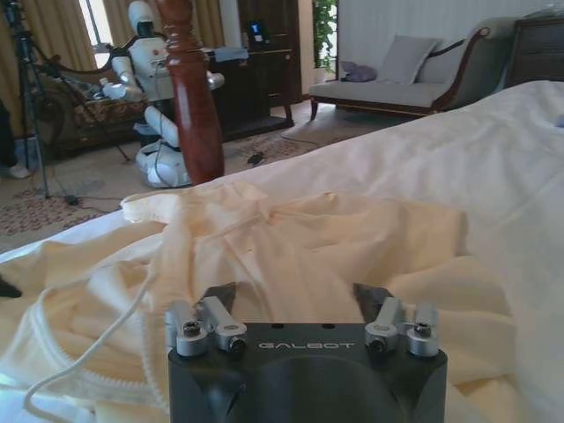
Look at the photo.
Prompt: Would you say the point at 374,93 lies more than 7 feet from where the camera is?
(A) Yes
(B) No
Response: (A)

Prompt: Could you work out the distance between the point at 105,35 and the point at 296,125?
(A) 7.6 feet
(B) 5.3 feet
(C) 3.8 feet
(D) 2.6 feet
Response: (A)

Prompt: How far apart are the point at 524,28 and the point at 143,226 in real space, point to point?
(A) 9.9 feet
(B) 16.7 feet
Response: (A)

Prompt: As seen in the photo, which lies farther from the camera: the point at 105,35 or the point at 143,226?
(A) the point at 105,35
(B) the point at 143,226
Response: (A)

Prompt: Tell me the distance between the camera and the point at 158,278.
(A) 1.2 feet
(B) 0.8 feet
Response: (B)

